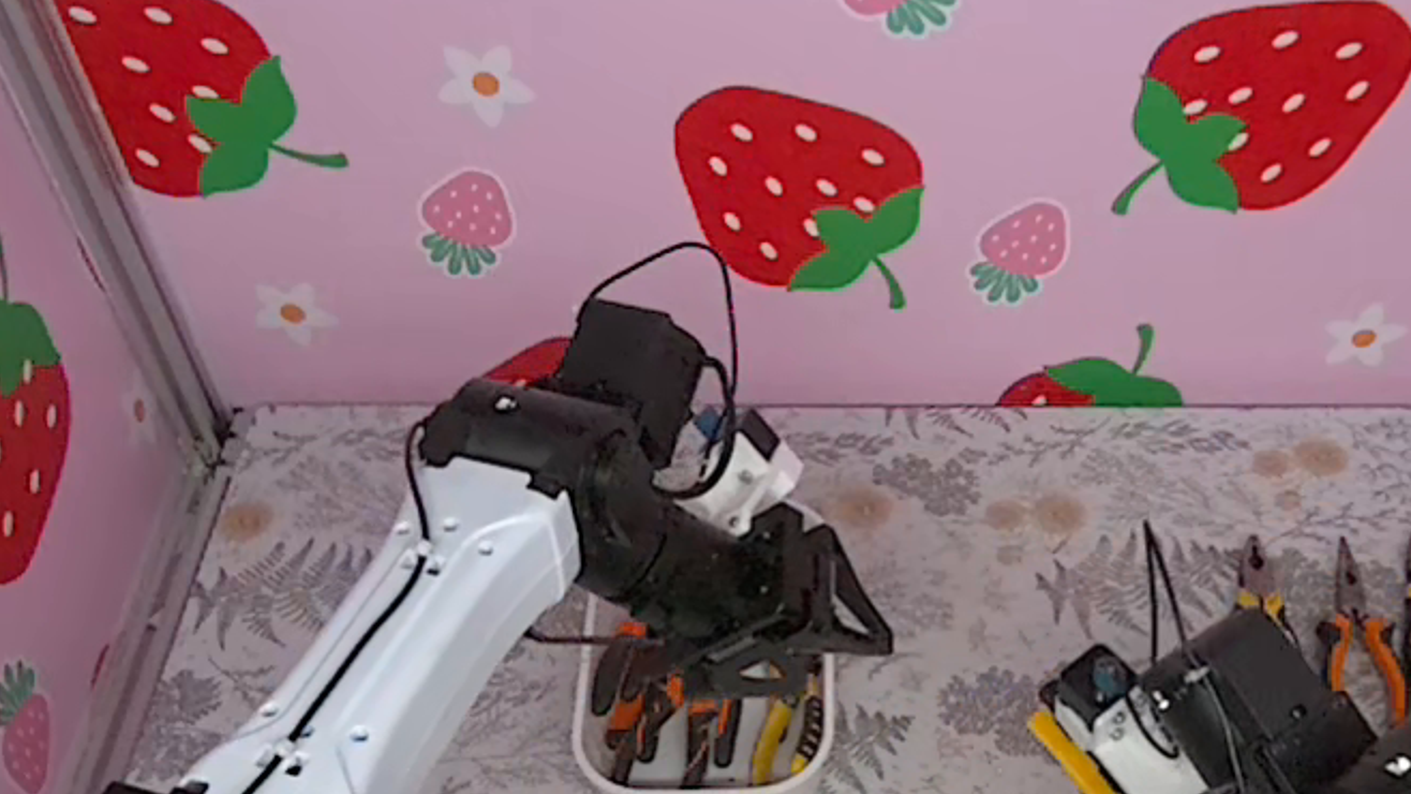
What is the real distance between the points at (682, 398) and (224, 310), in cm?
60.4
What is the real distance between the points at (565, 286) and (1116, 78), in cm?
43.2
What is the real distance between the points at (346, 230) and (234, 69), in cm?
12.9
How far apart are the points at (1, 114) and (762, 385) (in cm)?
55.1
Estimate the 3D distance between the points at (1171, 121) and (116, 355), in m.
0.795
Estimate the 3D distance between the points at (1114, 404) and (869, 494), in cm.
22.1
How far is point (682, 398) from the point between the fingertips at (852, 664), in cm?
18.2
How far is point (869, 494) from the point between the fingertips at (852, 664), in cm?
36.1
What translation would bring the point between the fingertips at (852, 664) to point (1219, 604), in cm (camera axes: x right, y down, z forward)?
26.0, -2.5, 27.9
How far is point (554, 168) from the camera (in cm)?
110.4
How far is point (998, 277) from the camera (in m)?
1.179
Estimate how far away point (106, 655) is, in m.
1.134
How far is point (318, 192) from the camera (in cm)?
110.7
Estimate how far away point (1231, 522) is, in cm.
117.4
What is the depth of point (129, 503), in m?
1.200
